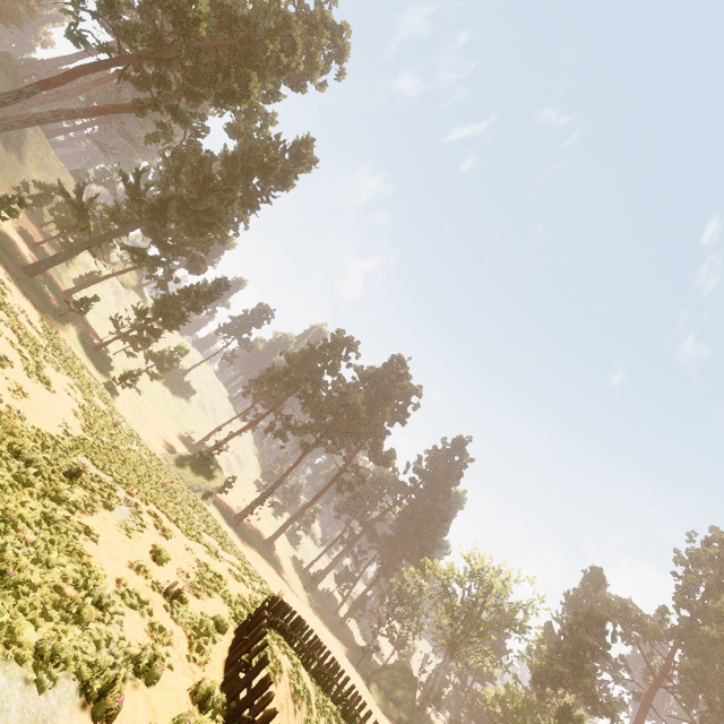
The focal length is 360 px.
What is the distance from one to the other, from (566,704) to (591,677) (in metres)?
5.91

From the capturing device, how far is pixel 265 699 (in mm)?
7875

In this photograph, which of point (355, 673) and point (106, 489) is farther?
point (355, 673)

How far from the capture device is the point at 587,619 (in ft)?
156

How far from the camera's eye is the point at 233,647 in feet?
33.9

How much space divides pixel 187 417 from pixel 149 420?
77.0 feet

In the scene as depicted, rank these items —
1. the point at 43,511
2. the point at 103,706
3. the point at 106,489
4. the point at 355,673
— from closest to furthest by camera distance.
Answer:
the point at 103,706, the point at 43,511, the point at 106,489, the point at 355,673

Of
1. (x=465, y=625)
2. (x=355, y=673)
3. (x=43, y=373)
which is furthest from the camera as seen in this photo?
(x=465, y=625)

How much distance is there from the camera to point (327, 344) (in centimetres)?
5716

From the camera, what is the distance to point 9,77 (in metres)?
60.7

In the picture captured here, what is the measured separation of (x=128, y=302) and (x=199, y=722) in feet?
249

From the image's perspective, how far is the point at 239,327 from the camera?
7750cm

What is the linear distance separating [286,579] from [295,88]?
6402 cm

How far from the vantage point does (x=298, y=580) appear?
192 ft

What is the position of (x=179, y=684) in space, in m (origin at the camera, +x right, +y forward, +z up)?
(-3.96, 7.86, -7.01)

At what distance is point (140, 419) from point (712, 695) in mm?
84260

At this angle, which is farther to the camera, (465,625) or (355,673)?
(465,625)

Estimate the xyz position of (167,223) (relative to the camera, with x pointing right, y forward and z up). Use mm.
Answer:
(-17502, 32656, 12501)

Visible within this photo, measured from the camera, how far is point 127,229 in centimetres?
3525

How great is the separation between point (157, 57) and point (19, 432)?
101 ft

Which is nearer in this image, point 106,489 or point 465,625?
point 106,489

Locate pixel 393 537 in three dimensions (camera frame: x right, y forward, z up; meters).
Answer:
(5.97, 69.50, -33.77)

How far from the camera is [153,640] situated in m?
8.05
